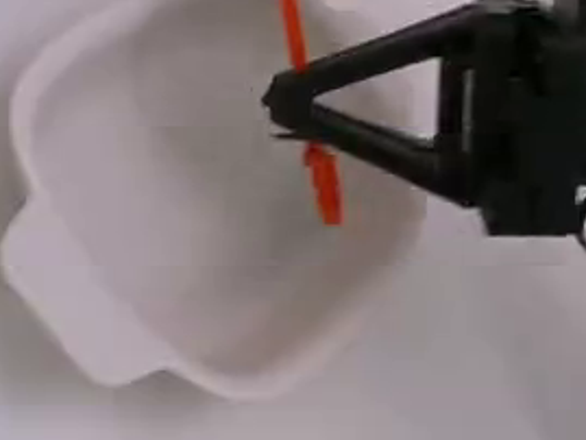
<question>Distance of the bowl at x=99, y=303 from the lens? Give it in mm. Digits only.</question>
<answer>263</answer>
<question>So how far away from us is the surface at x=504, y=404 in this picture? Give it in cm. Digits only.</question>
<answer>44.9</answer>
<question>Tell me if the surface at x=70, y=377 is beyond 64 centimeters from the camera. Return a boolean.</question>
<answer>false</answer>
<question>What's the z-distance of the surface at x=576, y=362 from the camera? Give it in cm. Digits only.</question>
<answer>51.5</answer>
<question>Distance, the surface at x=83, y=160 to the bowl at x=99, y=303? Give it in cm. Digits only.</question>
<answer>8.2</answer>
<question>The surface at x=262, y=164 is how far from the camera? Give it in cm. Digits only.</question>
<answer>38.9</answer>
